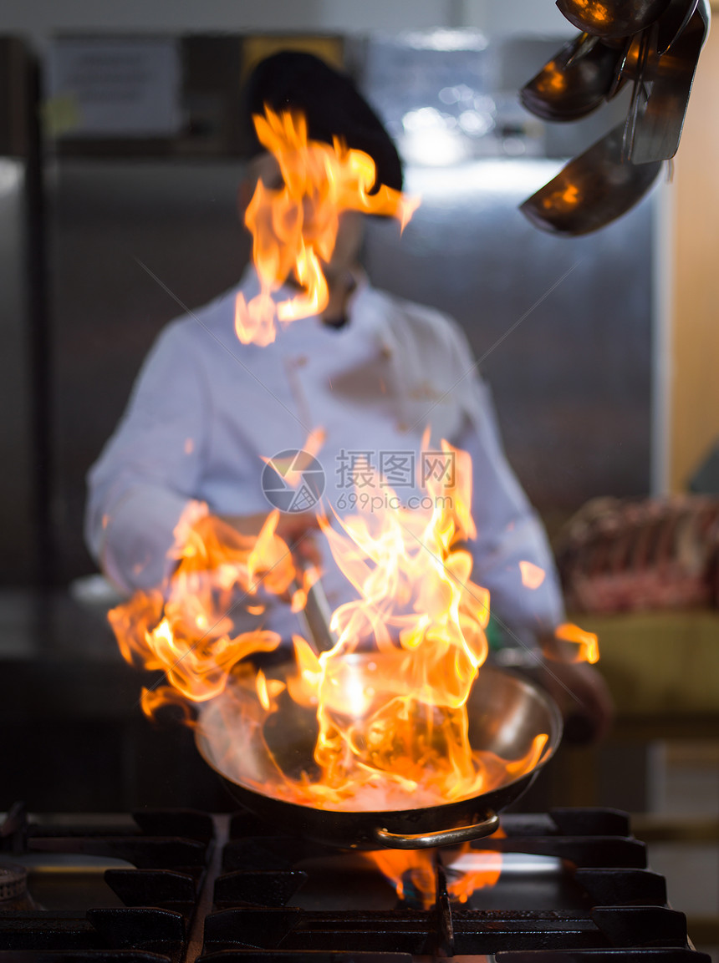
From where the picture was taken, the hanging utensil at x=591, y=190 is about 1.3 meters away.
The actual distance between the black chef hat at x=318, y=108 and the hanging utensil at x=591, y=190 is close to 0.4 meters.
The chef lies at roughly 1.5 meters from the camera.
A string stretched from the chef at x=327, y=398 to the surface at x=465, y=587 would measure 0.3 meters.
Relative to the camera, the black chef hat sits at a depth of 1.5 meters.
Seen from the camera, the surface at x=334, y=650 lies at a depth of 1.4 meters.
